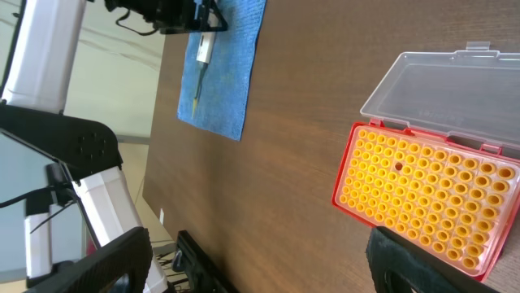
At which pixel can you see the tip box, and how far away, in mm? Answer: column 431, row 204, 198 mm
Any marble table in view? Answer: No
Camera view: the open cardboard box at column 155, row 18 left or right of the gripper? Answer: Not visible
